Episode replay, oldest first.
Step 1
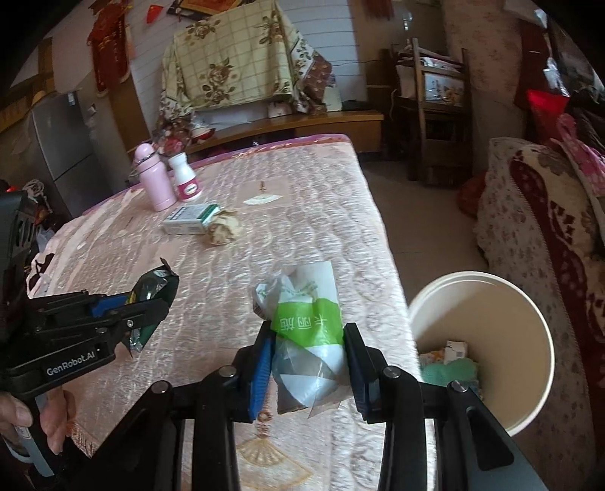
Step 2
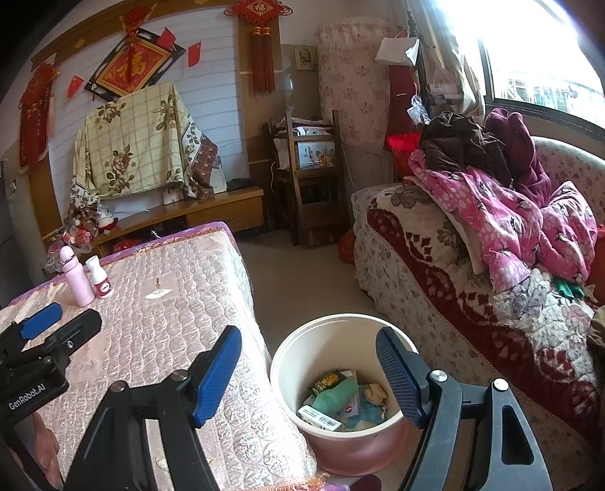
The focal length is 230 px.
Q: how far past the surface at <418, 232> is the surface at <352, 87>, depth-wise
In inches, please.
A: 25.3 inches.
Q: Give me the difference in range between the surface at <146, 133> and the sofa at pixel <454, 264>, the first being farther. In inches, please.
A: 23.7 inches.
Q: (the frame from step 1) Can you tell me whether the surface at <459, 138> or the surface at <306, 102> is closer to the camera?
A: The surface at <459, 138>.
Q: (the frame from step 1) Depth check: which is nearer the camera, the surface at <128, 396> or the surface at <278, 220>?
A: The surface at <128, 396>.
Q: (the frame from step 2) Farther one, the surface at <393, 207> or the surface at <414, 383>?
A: The surface at <393, 207>.
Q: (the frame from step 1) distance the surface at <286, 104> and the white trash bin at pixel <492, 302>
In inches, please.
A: 65.1 inches.
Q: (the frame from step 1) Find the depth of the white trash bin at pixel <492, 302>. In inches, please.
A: 12.0 inches.
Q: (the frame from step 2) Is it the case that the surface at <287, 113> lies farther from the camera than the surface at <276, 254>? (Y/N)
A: N.
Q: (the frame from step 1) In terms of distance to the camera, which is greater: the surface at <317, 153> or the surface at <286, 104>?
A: The surface at <286, 104>.
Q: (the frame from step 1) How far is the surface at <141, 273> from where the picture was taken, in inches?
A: 12.0 inches.
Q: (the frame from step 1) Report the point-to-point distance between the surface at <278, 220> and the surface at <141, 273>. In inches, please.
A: 9.4 inches.
